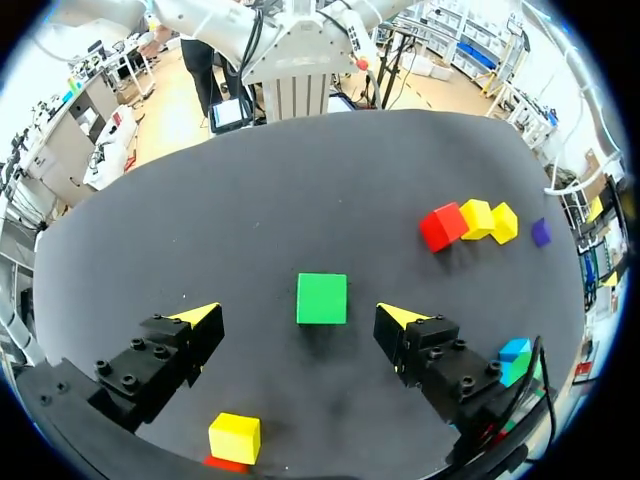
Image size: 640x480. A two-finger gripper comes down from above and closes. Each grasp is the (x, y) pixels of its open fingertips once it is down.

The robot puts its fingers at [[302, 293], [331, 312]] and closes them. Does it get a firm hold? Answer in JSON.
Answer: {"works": false, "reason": "too_narrow"}

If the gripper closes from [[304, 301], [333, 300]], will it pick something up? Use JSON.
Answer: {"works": false, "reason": "too_narrow"}

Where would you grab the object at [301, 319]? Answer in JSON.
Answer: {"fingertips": [[281, 299], [355, 300]]}

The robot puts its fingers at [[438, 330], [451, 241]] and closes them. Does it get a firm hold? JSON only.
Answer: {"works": false, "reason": "finger_hits_object"}

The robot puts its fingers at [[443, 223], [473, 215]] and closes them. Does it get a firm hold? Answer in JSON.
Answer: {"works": false, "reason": "finger_hits_object"}

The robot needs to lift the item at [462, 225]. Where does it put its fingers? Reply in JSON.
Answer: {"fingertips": [[436, 274], [440, 197]]}

